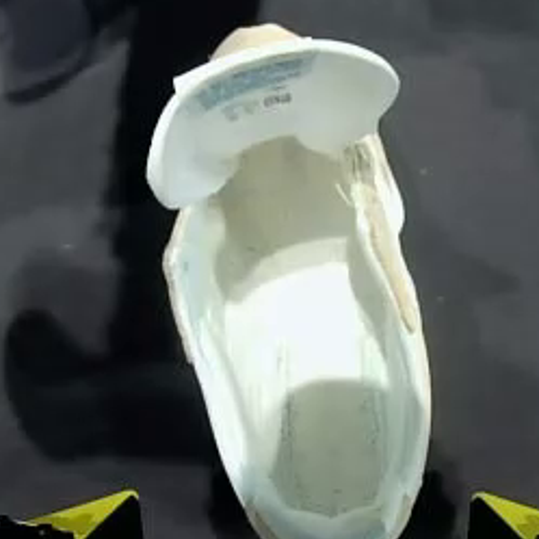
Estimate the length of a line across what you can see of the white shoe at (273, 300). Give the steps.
True span ≈ 8.2 cm
Opposite edges: (173, 311), (412, 285)
Span in pixels = √((412 - 173)² + (311 - 285)²) = 240 px
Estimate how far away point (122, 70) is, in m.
0.290
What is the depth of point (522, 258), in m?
0.253
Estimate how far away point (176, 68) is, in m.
0.286
